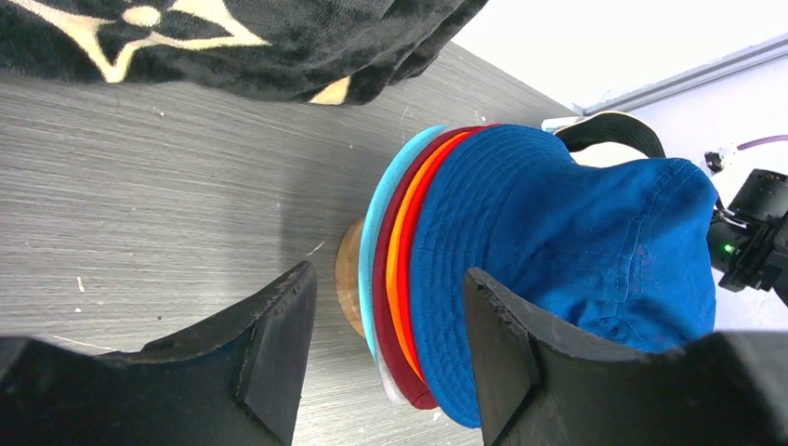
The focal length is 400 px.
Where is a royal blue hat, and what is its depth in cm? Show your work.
Location: (576, 242)
Opposite edges: (411, 275), (712, 278)
Apparent size = √((712 - 411)² + (278 - 275)²) = 301 px
True size ≈ 17.9 cm
Distance from the camera = focal length × true size / apparent size = 400 × 17.9 / 301 = 23.8 cm
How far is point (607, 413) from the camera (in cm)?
5.4
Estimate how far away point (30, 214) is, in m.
0.27
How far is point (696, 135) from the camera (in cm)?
75.2
